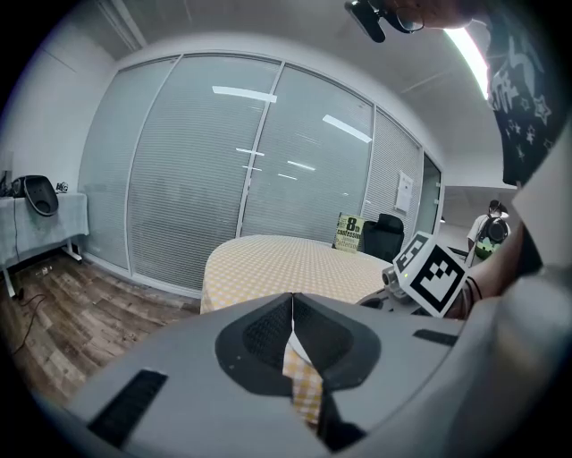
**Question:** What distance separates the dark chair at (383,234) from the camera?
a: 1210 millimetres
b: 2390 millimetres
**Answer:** a

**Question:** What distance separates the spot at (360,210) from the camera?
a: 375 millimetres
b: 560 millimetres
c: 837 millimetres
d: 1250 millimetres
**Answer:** d

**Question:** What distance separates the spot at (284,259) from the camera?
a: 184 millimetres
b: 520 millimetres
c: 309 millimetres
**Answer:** b

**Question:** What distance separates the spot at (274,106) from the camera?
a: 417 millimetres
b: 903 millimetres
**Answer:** b

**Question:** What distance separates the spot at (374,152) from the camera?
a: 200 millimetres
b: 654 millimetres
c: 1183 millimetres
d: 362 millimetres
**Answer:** c

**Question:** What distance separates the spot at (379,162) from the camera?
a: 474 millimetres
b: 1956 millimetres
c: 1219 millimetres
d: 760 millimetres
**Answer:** c

